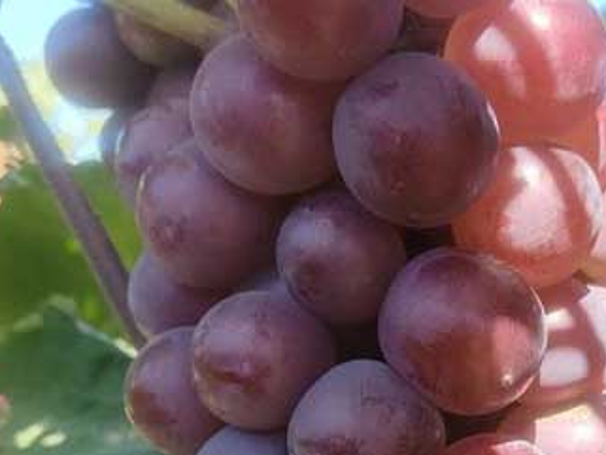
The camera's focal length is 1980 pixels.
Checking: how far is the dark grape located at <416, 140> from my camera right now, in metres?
0.270 metres
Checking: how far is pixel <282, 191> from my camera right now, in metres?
0.285 metres
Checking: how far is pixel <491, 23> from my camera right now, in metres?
0.286 metres
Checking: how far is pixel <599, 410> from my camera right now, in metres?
0.300 metres
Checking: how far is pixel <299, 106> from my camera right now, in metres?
0.279 metres
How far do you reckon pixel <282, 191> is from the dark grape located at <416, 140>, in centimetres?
2.6 centimetres
